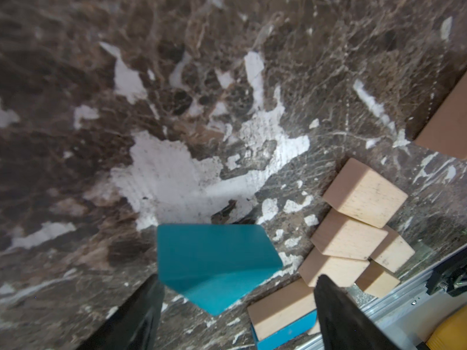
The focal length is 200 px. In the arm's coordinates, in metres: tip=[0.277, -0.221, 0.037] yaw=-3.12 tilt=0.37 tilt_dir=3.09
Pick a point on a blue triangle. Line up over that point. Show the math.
Blue triangle: pixel (216, 257)
Going straight down, the gripper lands at: (238, 285)
Gap right in the picture ≈ -0.009 m
Gap up in the picture ≈ 0.019 m
Picture right, in the arm's axes = (cos(yaw), sin(yaw)) = (cos(-3.12), sin(-3.12)) = (-1.000, -0.022)
Picture up, in the arm's axes = (-sin(yaw), cos(yaw)) = (0.022, -1.000)
Move = gap right * picture right + gap up * picture up = -0.009 * (-1.000, -0.022) + 0.019 * (0.022, -1.000) = (0.009, -0.019) m
Goal = tip + move = (0.277, -0.221) + (0.009, -0.019) = (0.286, -0.240) m
Length of the move = sqrt(0.009^2 + (-0.019)^2) = 0.021 m
Lined up before moving (within 0.02 m)? 0.021 >= 0.02, so no
